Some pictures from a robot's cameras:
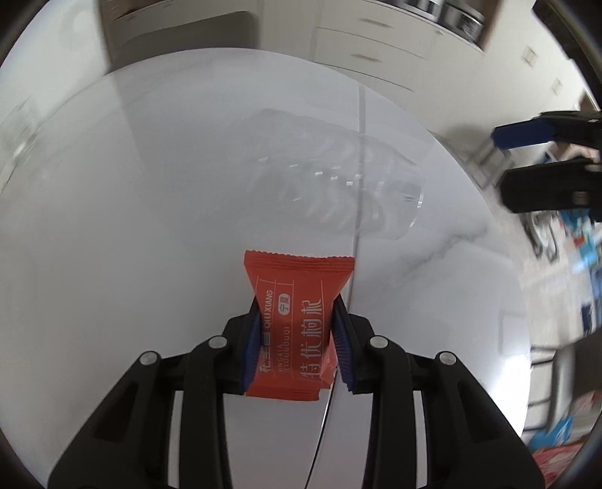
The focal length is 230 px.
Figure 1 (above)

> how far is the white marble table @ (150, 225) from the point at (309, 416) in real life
It's about 173 millimeters.
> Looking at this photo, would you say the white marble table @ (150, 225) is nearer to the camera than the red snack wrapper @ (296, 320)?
No.
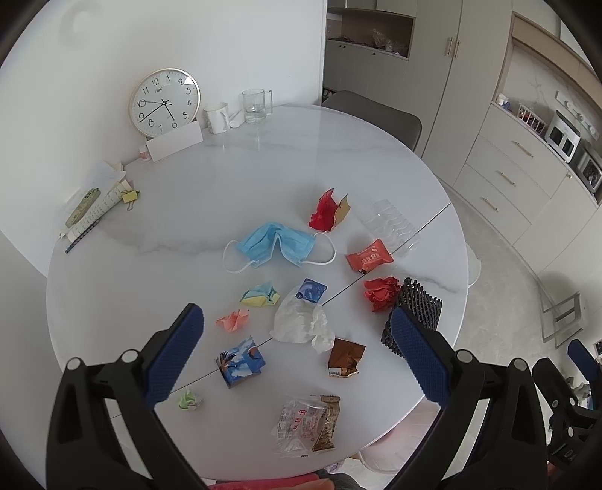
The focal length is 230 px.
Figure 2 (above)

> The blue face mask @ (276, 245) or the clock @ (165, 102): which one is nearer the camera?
The blue face mask is closer.
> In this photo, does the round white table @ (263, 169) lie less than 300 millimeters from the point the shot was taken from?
No.
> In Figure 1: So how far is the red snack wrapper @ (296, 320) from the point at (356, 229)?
approx 95 millimeters
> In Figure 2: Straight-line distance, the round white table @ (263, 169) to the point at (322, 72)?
~723 millimeters
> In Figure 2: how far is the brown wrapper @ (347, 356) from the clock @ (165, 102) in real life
The distance is about 867 millimeters.
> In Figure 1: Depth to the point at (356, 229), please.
Looks like 170 millimeters.
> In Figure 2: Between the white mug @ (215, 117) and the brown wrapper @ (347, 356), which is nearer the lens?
Looks like the brown wrapper.
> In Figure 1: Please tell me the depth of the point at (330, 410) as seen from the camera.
I'd say 112 millimeters.
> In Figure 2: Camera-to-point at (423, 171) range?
Somewhere near 624 millimeters.
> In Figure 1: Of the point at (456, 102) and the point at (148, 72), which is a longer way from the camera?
Looks like the point at (456, 102).
